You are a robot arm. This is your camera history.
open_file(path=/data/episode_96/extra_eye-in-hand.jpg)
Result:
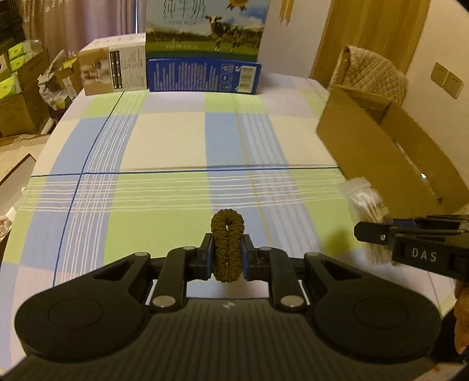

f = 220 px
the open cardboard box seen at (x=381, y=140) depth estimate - 11 inches
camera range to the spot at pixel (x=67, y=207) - 11 inches
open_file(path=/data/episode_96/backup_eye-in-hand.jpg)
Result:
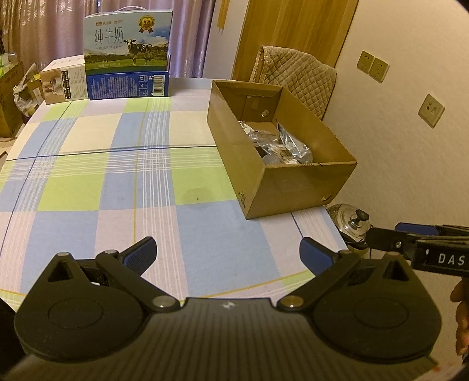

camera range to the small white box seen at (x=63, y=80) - 20 inches
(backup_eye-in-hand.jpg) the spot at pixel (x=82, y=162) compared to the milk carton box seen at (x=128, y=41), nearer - the spot at pixel (x=82, y=162)
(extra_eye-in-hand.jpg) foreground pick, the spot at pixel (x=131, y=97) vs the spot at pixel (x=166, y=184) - the spot at pixel (x=166, y=184)
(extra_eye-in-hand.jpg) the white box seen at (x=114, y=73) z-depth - 17 inches
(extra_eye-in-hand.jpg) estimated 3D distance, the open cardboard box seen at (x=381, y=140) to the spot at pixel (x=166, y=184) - 14 inches
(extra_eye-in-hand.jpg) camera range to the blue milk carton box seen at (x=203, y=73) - 19 inches
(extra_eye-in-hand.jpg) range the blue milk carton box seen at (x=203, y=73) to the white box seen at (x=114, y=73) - 9 inches
